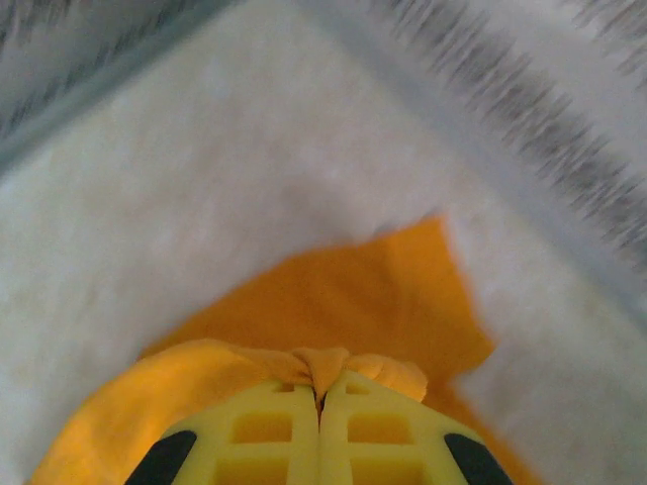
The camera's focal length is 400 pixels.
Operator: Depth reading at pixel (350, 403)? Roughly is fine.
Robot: 7 centimeters.
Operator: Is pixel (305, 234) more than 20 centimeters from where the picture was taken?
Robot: Yes.
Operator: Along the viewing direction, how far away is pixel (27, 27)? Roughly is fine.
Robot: 29 centimeters.
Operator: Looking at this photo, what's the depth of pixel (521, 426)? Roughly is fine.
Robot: 42 centimeters.
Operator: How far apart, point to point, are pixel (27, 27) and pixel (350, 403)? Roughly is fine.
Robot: 36 centimeters.
